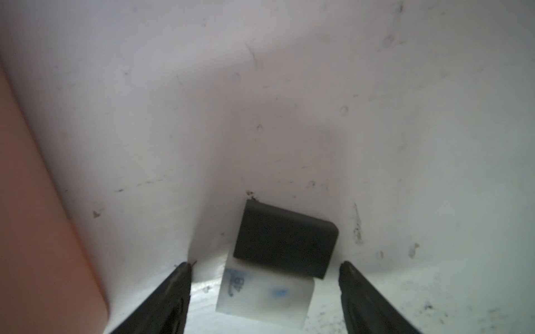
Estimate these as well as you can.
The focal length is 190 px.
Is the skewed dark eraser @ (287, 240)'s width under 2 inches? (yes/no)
yes
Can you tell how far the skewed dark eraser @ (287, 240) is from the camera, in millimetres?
About 89 millimetres from the camera.
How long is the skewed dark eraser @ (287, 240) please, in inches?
Estimated 1.8 inches.
